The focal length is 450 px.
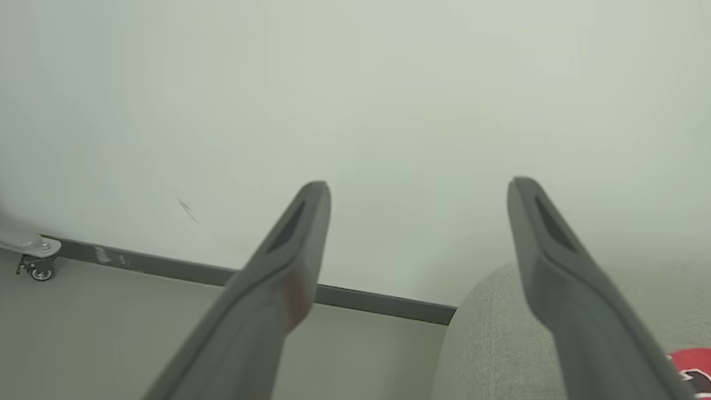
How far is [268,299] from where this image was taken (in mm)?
80

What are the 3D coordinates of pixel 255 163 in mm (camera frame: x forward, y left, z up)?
(714, 152, 57)

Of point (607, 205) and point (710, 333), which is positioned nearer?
point (710, 333)

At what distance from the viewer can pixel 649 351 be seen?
64mm

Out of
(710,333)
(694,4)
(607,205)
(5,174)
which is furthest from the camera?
(5,174)

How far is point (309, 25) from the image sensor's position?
576 millimetres

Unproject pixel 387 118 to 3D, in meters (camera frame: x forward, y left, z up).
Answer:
(0.615, -0.045, 0.111)

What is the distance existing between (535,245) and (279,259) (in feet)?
0.161

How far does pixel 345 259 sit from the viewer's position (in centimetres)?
77.3

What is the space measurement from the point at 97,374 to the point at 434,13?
710mm

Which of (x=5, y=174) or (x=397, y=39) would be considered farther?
(x=5, y=174)

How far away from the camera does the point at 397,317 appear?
81.9cm

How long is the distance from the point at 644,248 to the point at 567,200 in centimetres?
13.6

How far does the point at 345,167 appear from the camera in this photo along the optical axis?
67.7cm

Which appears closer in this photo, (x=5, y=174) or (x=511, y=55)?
(x=511, y=55)

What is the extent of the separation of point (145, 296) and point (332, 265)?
0.354 m

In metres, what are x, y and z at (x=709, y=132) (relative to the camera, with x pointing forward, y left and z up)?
(0.503, -0.424, 0.080)

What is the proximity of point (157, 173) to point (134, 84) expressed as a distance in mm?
151

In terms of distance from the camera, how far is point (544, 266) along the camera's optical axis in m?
0.083

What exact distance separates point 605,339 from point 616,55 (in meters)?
0.530

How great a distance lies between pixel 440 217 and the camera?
680mm

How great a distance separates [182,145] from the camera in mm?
733

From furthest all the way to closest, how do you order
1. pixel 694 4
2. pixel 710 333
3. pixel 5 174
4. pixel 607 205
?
pixel 5 174, pixel 607 205, pixel 694 4, pixel 710 333
